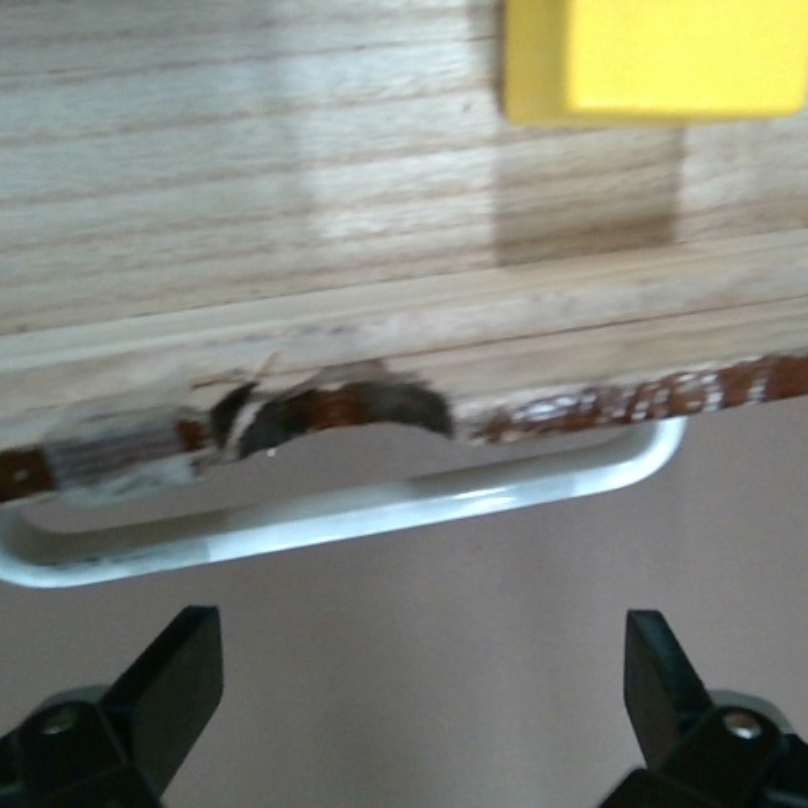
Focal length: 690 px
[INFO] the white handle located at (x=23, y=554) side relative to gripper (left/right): left
